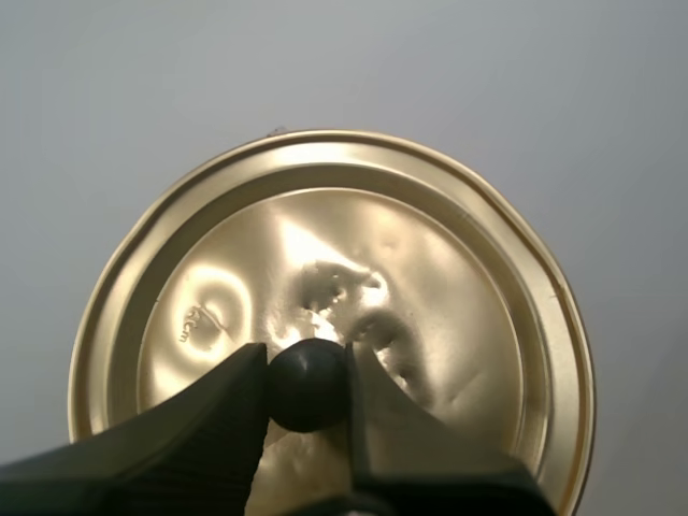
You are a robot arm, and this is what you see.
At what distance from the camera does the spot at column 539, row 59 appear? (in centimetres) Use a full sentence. From the lens, the spot at column 539, row 59 is about 26.1 cm away.
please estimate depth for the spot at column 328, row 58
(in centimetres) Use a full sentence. The z-distance from the camera to the spot at column 328, row 58 is 26.3 cm.
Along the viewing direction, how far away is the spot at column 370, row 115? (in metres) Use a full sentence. In this image, the depth of the spot at column 370, row 115 is roughly 0.257 m.
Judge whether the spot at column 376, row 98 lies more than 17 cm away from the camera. yep
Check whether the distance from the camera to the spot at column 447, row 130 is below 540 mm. yep
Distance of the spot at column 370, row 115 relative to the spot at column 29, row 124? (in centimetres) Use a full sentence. As the crow flies, the spot at column 29, row 124 to the spot at column 370, row 115 is 21.6 cm.
